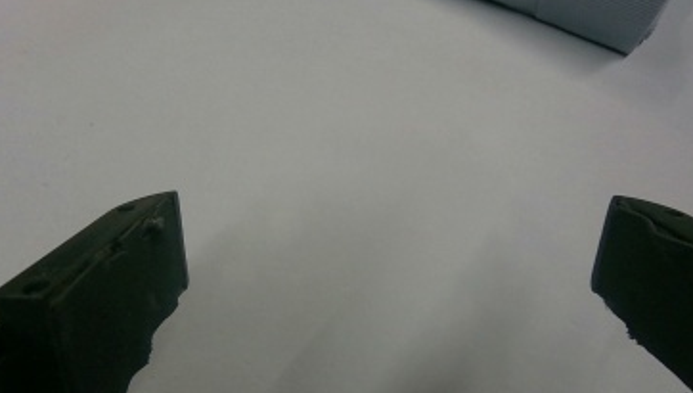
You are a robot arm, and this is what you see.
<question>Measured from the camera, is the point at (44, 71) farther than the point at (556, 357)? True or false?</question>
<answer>true</answer>
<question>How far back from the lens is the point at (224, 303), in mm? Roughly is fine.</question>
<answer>The camera is 142 mm from the point at (224, 303).</answer>
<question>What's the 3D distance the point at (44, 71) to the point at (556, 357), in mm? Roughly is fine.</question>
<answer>259 mm or so.</answer>
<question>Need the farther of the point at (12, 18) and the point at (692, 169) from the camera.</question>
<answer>That's the point at (12, 18).</answer>
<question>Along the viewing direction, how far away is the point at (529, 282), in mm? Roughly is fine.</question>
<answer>Looks like 146 mm.</answer>
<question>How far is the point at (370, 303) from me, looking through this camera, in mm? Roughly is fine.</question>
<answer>Around 142 mm.</answer>
